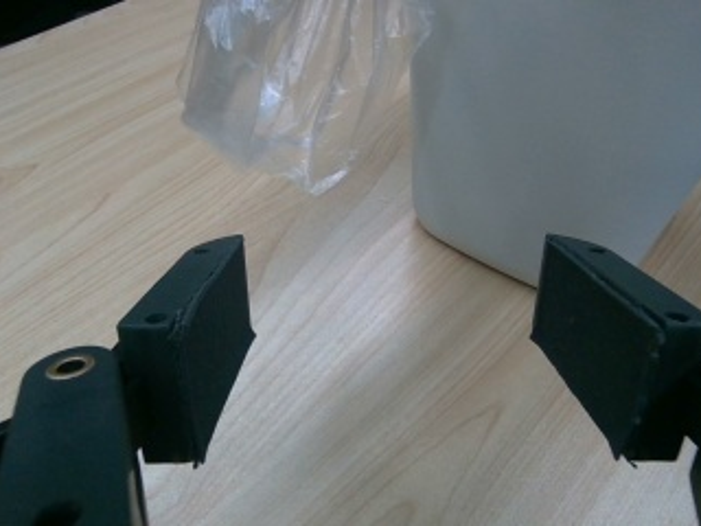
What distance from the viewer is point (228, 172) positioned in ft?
0.904

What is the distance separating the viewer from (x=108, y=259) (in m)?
0.240

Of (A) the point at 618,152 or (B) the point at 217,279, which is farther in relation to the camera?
(A) the point at 618,152

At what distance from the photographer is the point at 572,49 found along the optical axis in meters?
0.119

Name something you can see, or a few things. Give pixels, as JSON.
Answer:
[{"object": "hanging bag", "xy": [299, 88]}]

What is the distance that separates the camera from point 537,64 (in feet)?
0.420

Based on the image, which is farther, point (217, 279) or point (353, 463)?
point (353, 463)

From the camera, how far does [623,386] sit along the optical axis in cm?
7.9

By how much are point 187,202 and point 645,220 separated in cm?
21.6

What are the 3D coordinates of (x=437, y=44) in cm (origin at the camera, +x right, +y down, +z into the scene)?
(2.7, -6.7, 14.5)

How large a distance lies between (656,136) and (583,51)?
34 millimetres

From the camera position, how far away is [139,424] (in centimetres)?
7.6

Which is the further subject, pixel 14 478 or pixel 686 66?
pixel 686 66

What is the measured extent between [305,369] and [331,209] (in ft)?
0.300

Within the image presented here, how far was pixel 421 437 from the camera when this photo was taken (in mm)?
174

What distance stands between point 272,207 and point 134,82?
0.180 meters

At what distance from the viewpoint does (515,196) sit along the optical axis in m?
0.171

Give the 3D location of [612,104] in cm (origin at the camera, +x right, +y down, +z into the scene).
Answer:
(7.0, -4.3, 12.6)
